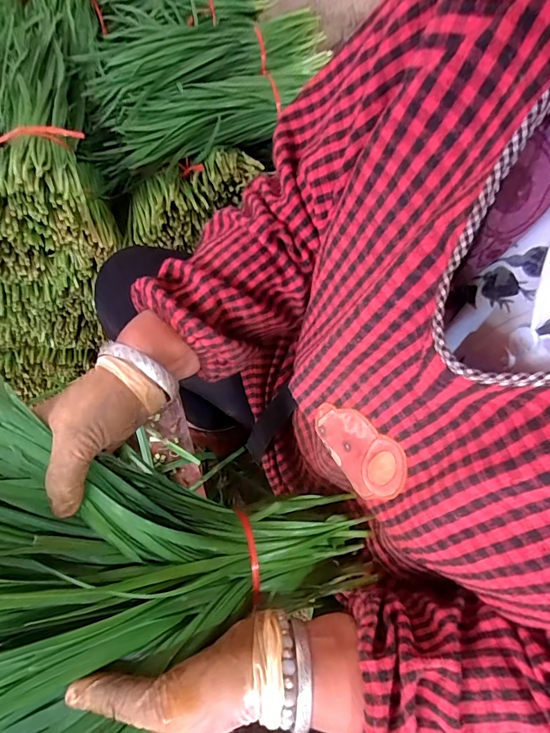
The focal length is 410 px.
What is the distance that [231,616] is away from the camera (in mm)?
285

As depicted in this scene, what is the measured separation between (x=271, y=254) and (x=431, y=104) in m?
0.158

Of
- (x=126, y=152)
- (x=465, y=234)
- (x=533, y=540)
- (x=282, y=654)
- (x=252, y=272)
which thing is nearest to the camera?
(x=465, y=234)

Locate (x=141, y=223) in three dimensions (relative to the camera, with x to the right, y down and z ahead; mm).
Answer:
(-190, -199, 586)

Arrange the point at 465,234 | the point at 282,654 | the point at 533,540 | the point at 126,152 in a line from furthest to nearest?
the point at 126,152 → the point at 282,654 → the point at 533,540 → the point at 465,234

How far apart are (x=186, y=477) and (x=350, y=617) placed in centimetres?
25.5

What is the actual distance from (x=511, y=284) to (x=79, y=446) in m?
0.253

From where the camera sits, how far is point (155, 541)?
0.273 m

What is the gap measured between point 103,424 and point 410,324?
0.642 feet

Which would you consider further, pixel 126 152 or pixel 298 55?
pixel 298 55

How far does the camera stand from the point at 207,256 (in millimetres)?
332

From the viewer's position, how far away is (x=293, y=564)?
0.323 metres

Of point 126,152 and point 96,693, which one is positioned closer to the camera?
point 96,693

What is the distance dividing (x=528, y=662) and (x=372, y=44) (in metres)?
0.363

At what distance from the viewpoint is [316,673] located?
24.0 centimetres

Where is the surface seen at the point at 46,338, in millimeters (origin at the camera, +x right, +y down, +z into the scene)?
(-381, -45, 665)

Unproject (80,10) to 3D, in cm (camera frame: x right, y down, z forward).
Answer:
(-29.9, -53.9, 65.2)

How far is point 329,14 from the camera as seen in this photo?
38.58 inches

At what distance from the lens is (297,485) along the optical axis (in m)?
0.439

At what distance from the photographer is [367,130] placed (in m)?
0.248

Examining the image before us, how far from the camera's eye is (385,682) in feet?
0.745

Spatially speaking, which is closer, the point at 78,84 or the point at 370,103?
the point at 370,103

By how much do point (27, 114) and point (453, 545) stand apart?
0.660 metres
